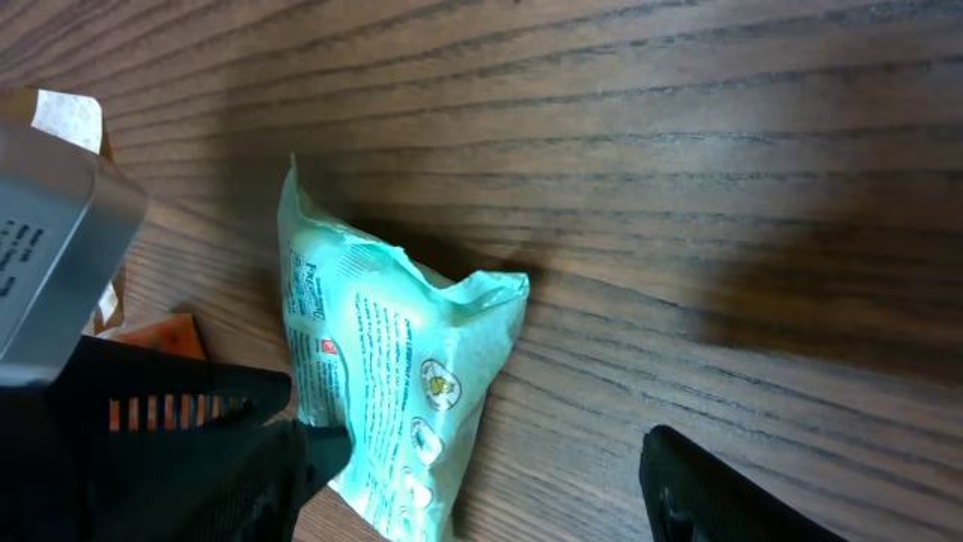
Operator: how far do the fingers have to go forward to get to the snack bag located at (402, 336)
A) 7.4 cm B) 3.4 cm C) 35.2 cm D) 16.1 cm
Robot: B
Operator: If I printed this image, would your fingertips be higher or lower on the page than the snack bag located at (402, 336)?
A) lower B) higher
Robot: A
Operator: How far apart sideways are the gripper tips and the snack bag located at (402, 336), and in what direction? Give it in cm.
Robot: Left 1.9 cm
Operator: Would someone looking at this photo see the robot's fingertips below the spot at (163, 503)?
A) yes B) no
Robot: B
